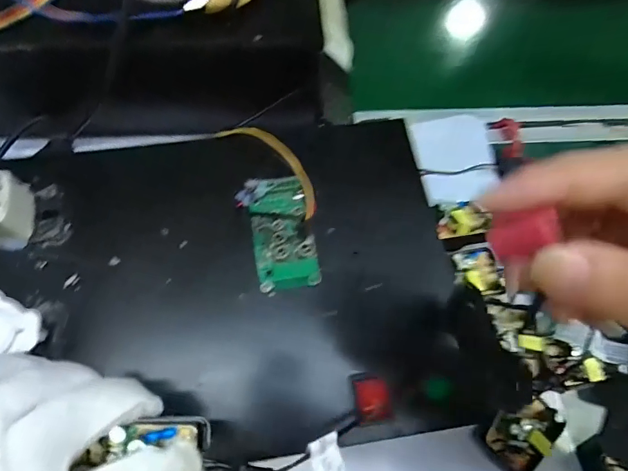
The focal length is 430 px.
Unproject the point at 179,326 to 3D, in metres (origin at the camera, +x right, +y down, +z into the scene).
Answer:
(-0.147, 0.099, 0.460)

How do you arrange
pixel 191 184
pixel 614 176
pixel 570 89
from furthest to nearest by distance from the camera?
pixel 570 89
pixel 191 184
pixel 614 176

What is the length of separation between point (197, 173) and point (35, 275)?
0.690 feet

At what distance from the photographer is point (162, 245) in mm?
455

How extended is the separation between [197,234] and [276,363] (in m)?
0.165

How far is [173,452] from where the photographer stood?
6.37 inches

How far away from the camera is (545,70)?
648 millimetres

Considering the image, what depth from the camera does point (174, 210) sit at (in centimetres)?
45.4

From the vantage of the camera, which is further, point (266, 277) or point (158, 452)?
point (266, 277)

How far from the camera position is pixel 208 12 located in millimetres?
290

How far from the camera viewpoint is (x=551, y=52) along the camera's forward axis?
64.9 centimetres

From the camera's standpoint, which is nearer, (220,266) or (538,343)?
(538,343)

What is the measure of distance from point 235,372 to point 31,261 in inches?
9.86

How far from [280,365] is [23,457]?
348 millimetres

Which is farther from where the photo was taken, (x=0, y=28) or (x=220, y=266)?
(x=220, y=266)

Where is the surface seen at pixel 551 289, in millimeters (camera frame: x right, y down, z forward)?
(70, 16, 134)

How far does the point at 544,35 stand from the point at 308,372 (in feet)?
1.952

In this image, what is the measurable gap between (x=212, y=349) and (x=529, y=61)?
0.613 meters

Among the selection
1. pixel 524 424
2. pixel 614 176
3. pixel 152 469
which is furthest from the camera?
pixel 524 424

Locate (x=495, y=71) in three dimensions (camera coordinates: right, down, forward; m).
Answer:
(0.284, -0.259, 0.707)

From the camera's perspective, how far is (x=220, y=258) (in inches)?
18.57

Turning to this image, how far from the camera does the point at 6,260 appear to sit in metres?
0.274

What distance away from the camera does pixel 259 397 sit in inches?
18.13
